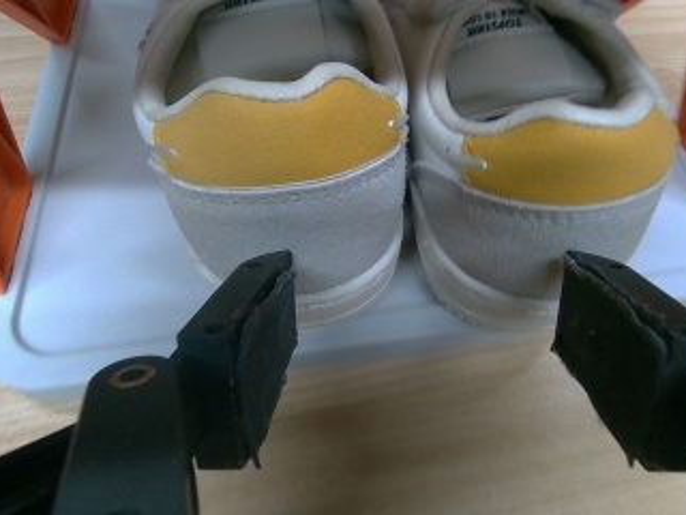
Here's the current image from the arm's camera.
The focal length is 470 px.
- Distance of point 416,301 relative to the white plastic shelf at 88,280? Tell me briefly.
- Estimated: 9.7 cm.
